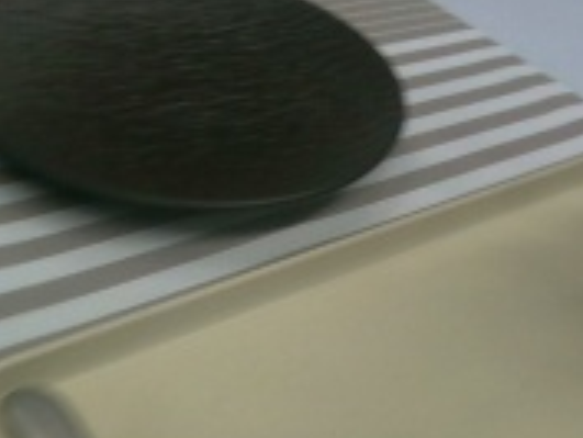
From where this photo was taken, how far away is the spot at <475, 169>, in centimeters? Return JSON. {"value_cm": 35.3}
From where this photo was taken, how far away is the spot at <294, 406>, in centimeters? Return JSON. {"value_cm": 22.0}
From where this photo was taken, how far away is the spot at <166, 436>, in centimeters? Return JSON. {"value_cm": 20.2}
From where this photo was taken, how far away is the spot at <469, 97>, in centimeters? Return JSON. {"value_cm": 40.8}
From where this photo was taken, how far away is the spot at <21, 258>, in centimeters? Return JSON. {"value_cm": 24.6}
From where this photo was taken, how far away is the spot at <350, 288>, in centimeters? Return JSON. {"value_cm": 26.6}
